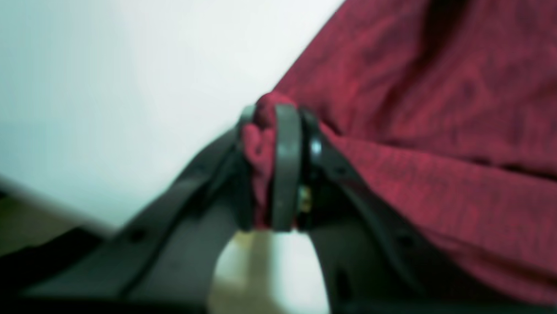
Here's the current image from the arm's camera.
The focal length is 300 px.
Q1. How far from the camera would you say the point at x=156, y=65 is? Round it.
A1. approximately 13 cm

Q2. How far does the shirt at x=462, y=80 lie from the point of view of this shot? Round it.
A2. approximately 12 cm

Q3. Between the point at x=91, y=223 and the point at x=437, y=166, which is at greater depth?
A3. the point at x=91, y=223

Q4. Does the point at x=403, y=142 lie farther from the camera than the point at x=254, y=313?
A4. nope

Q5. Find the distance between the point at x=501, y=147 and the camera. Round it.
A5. approximately 12 cm

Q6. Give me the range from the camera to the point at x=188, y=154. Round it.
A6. approximately 14 cm

